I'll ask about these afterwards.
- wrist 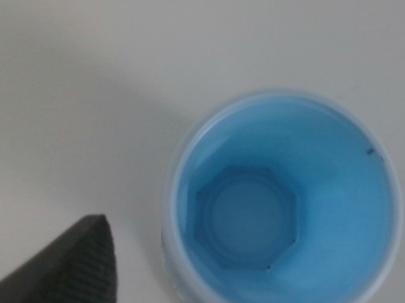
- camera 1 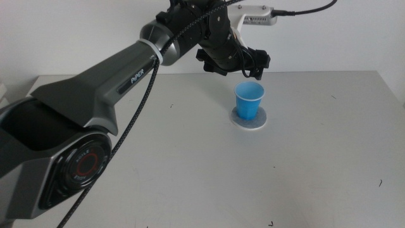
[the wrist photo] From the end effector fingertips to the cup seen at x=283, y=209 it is 4.5 inches.
